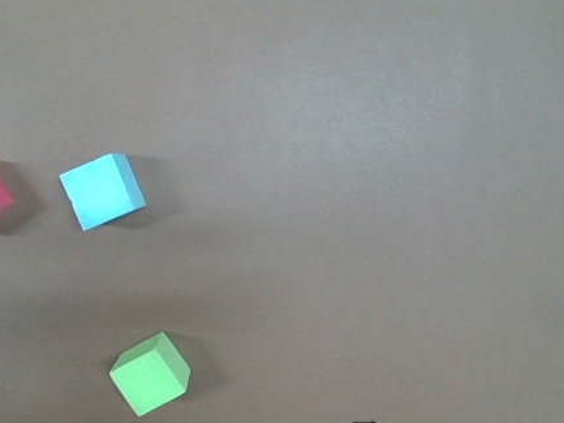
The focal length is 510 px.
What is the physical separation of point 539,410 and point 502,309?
0.451ft

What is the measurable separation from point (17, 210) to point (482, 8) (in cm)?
55.0

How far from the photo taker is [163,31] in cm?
54.1

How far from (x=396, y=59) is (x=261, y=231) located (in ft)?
0.769

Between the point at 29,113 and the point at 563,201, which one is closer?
the point at 29,113

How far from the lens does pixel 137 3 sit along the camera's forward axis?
0.537 m

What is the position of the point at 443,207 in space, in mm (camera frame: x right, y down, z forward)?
(178, -3, 578)

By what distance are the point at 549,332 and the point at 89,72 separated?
597mm

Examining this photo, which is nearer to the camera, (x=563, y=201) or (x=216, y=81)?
(x=216, y=81)

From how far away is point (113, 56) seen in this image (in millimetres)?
540

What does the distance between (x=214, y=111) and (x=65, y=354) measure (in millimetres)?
331

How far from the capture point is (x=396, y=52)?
56.0cm

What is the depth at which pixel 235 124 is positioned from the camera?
555 millimetres

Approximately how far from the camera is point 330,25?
1.813 feet

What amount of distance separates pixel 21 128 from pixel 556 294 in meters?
0.632

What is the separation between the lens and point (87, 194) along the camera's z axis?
1.612 ft

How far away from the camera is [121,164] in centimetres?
51.3

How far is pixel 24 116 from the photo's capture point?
1.766 ft

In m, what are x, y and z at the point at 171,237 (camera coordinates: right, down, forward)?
(-0.125, 0.030, 0.561)

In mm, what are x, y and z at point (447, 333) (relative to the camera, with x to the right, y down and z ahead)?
(191, 143, 592)
